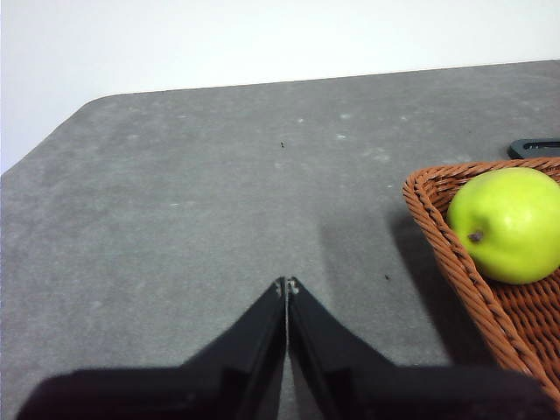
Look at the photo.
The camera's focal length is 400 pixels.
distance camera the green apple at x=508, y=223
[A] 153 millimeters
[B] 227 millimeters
B
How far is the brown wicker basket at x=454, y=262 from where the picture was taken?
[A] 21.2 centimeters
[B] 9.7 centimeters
A
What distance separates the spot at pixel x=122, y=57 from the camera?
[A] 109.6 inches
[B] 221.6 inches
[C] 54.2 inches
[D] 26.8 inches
D
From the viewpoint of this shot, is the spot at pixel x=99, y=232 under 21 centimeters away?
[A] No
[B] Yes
A
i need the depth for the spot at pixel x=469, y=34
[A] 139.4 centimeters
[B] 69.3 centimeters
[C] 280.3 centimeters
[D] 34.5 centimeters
B
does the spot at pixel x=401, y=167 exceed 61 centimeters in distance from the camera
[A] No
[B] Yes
A
